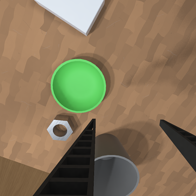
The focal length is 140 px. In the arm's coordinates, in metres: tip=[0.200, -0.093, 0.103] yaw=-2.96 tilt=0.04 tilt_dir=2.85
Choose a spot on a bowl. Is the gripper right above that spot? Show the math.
Bowl: at (78, 85)
Where the gripper would land: (111, 91)
Error right in the picture ≈ -0.057 m
Error up in the picture ≈ 0.010 m
Picture right, in the arm's axes = (cos(yaw), sin(yaw)) = (cos(-2.96), sin(-2.96)) = (-0.984, -0.181)
Picture up, in the arm's axes = (-sin(yaw), cos(yaw)) = (0.181, -0.984)
Move = error right × picture right + error up × picture up = -0.057 × (-0.984, -0.181) + 0.010 × (0.181, -0.984) = (0.058, 0.000) m
Goal = tip + move = (0.200, -0.093) + (0.058, 0.000) = (0.258, -0.093) m
Distance to move = √(0.058² + 0.000²) = 0.058 m
Lined up (within 0.02 m)? 0.058 ≥ 0.02, so no
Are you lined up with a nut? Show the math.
Nut: at (58, 133)
Where the gripper would land: (111, 91)
Error right in the picture ≈ -0.093 m
Error up in the picture ≈ -0.075 m
Picture right, in the arm's axes = (cos(yaw), sin(yaw)) = (cos(-2.96), sin(-2.96)) = (-0.984, -0.181)
Picture up, in the arm's axes = (-sin(yaw), cos(yaw)) = (0.181, -0.984)
Move = error right × picture right + error up × picture up = -0.093 × (-0.984, -0.181) + (-0.075) × (0.181, -0.984) = (0.078, 0.091) m
Goal = tip + move = (0.200, -0.093) + (0.078, 0.091) = (0.278, -0.002) m
Distance to move = √(0.078² + 0.091²) = 0.120 m
Lined up (within 0.02 m)? 0.120 ≥ 0.02, so no
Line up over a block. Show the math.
Block: at (75, 12)
Where the gripper would land: (111, 91)
Error right in the picture ≈ -0.056 m
Error up in the picture ≈ 0.112 m
Picture right, in the arm's axes = (cos(yaw), sin(yaw)) = (cos(-2.96), sin(-2.96)) = (-0.984, -0.181)
Picture up, in the arm's axes = (-sin(yaw), cos(yaw)) = (0.181, -0.984)
Move = error right × picture right + error up × picture up = -0.056 × (-0.984, -0.181) + 0.112 × (0.181, -0.984) = (0.075, -0.100) m
Goal = tip + move = (0.200, -0.093) + (0.075, -0.100) = (0.275, -0.193) m
Distance to move = √(0.075² + (-0.100)²) = 0.125 m
Already lined up (within 0.02 m)? 0.125 ≥ 0.02, so no
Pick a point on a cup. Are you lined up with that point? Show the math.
Cup: at (113, 168)
Where the gripper would land: (111, 91)
Error right in the picture ≈ 0.007 m
Error up in the picture ≈ -0.141 m
Picture right, in the arm's axes = (cos(yaw), sin(yaw)) = (cos(-2.96), sin(-2.96)) = (-0.984, -0.181)
Picture up, in the arm's axes = (-sin(yaw), cos(yaw)) = (0.181, -0.984)
Move = error right × picture right + error up × picture up = 0.007 × (-0.984, -0.181) + (-0.141) × (0.181, -0.984) = (-0.032, 0.137) m
Goal = tip + move = (0.200, -0.093) + (-0.032, 0.137) = (0.168, 0.044) m
Distance to move = √((-0.032)² + 0.137²) = 0.141 m
Lined up (within 0.02 m)? 0.141 ≥ 0.02, so no
